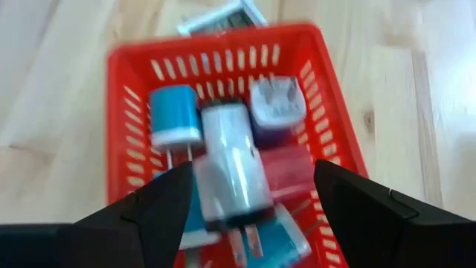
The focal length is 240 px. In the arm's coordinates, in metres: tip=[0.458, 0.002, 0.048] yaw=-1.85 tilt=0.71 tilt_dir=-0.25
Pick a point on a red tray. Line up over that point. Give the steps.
Red tray: at (217, 62)
Going straight down, the gripper lands at: (258, 178)
Error right in the image: about -0.022 m
Error up in the image: about 0.067 m
Image right, in the arm's axes = (cos(yaw), sin(yaw)) = (cos(-1.85), sin(-1.85)) = (-0.276, -0.961)
Image up, in the arm's axes = (-sin(yaw), cos(yaw)) = (0.961, -0.276)
Move = error right * image right + error up * image up = -0.022 * (-0.276, -0.961) + 0.067 * (0.961, -0.276) = (0.070, 0.003) m
New position = tip + move = (0.458, 0.002) + (0.070, 0.003) = (0.528, 0.005) m
Length of the move = sqrt(0.070^2 + 0.003^2) = 0.070 m
Lined up to begin with (within 0.02 m)? 0.070 >= 0.02, so no
